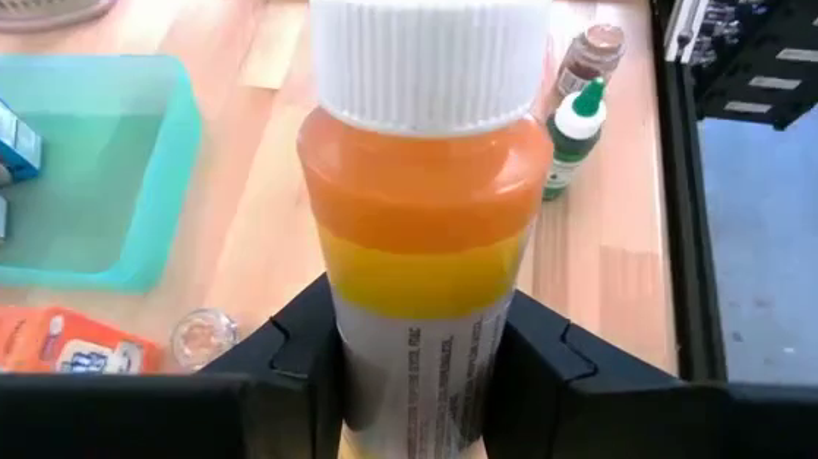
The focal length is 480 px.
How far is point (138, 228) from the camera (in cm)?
32.4
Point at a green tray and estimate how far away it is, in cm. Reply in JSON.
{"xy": [109, 107], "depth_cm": 43.7}
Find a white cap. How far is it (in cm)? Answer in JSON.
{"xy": [430, 44], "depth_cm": 4.6}
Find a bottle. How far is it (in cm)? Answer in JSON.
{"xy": [428, 146], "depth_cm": 5.2}
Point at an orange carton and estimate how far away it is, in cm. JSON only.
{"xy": [21, 339], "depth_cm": 22.3}
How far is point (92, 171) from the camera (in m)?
0.41
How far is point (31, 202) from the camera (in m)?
0.40
